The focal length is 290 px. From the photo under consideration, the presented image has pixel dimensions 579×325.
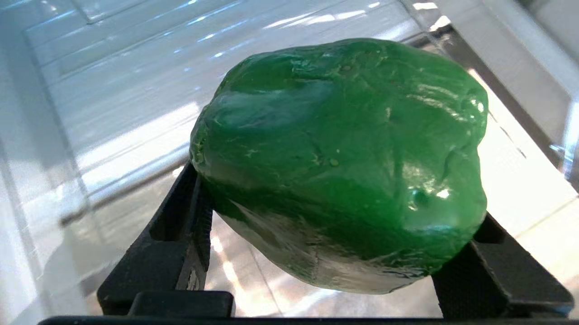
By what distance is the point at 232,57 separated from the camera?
0.28 m

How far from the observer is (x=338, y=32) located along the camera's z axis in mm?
287

